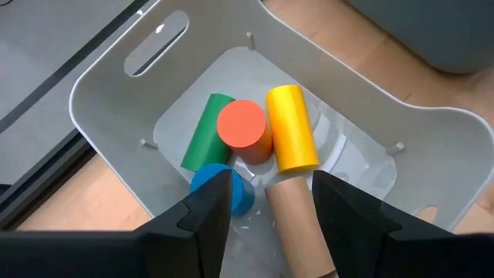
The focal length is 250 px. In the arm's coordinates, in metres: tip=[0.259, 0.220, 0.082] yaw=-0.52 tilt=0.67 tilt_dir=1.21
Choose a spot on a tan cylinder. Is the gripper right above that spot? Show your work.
Tan cylinder: pixel (297, 225)
Where the gripper would land: (275, 197)
Gap right in the picture ≈ 0.014 m
Gap up in the picture ≈ -0.018 m
Picture right, in the arm's axes = (cos(yaw), sin(yaw)) = (cos(-0.52), sin(-0.52)) = (0.868, -0.497)
Picture up, in the arm's axes = (-sin(yaw), cos(yaw)) = (0.497, 0.868)
Move = gap right * picture right + gap up * picture up = 0.014 * (0.868, -0.497) + (-0.018) * (0.497, 0.868) = (0.003, -0.023) m
New position = tip + move = (0.259, 0.220) + (0.003, -0.023) = (0.262, 0.197) m
Distance to move = sqrt(0.003^2 + (-0.023)^2) = 0.023 m
Lined up (within 0.02 m)? 0.023 >= 0.02, so no
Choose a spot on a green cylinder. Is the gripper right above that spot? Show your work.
Green cylinder: pixel (202, 137)
Where the gripper would land: (275, 197)
Gap right in the picture ≈ -0.052 m
Gap up in the picture ≈ 0.044 m
Picture right, in the arm's axes = (cos(yaw), sin(yaw)) = (cos(-0.52), sin(-0.52)) = (0.868, -0.497)
Picture up, in the arm's axes = (-sin(yaw), cos(yaw)) = (0.497, 0.868)
Move = gap right * picture right + gap up * picture up = -0.052 * (0.868, -0.497) + 0.044 * (0.497, 0.868) = (-0.023, 0.064) m
New position = tip + move = (0.259, 0.220) + (-0.023, 0.064) = (0.236, 0.284) m
Distance to move = sqrt((-0.023)^2 + 0.064^2) = 0.068 m
Lined up (within 0.02 m)? 0.068 >= 0.02, so no
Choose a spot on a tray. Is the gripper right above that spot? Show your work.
Tray: pixel (101, 101)
Where the gripper would land: (275, 197)
Gap right in the picture ≈ -0.113 m
Gap up in the picture ≈ 0.061 m
Picture right, in the arm's axes = (cos(yaw), sin(yaw)) = (cos(-0.52), sin(-0.52)) = (0.868, -0.497)
Picture up, in the arm's axes = (-sin(yaw), cos(yaw)) = (0.497, 0.868)
Move = gap right * picture right + gap up * picture up = -0.113 * (0.868, -0.497) + 0.061 * (0.497, 0.868) = (-0.068, 0.109) m
New position = tip + move = (0.259, 0.220) + (-0.068, 0.109) = (0.191, 0.329) m
Distance to move = sqrt((-0.068)^2 + 0.109^2) = 0.128 m
Lined up (within 0.02 m)? 0.128 >= 0.02, so no
